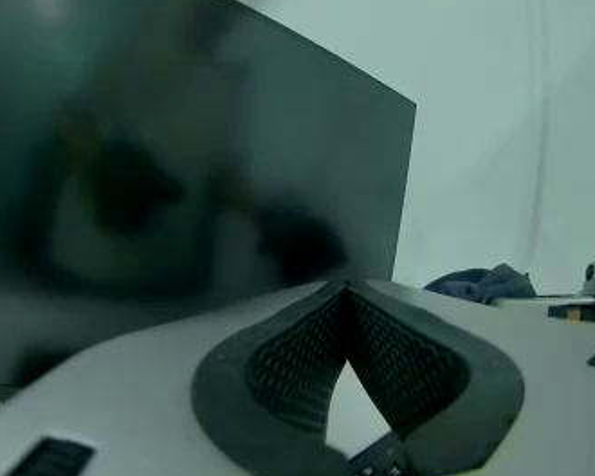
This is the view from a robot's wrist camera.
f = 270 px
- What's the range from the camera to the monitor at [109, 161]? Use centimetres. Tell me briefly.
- The depth of the monitor at [109, 161] is 17.4 cm.
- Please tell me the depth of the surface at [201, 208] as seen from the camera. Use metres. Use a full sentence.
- From the lens, the surface at [201, 208] is about 0.222 m away.
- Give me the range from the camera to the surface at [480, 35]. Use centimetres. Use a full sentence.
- The surface at [480, 35] has a depth from the camera of 44.5 cm.
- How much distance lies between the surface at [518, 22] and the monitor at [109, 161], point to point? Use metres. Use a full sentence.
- The vector from the surface at [518, 22] to the monitor at [109, 161] has a length of 0.777 m.
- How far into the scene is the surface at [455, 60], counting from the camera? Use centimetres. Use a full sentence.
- The distance from the camera to the surface at [455, 60] is 52.0 cm.
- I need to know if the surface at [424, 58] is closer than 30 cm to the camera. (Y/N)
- N
